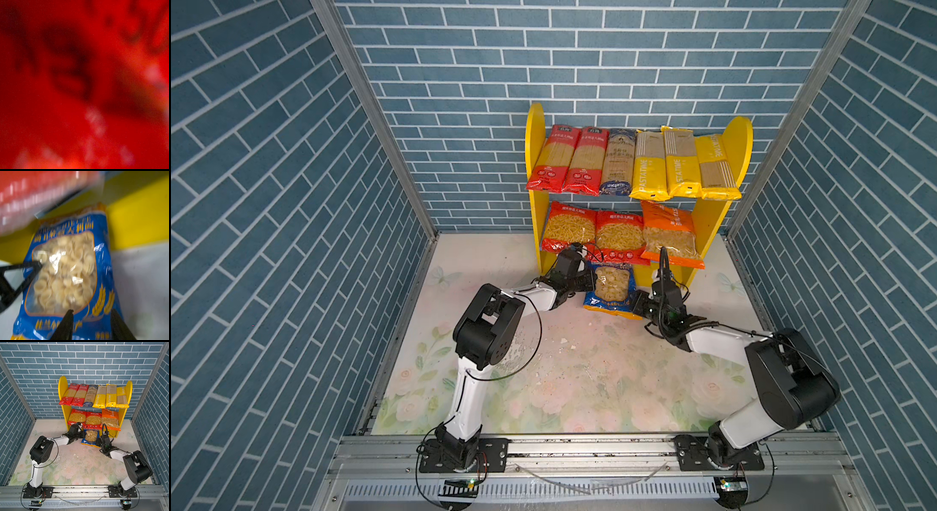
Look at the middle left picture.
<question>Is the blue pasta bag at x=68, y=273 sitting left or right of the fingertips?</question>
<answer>The blue pasta bag at x=68, y=273 lies to the gripper's left.</answer>
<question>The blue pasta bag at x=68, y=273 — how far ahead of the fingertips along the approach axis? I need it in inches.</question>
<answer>The blue pasta bag at x=68, y=273 lies ahead of the gripper tips, along the gripper axis, by 2.9 in.</answer>
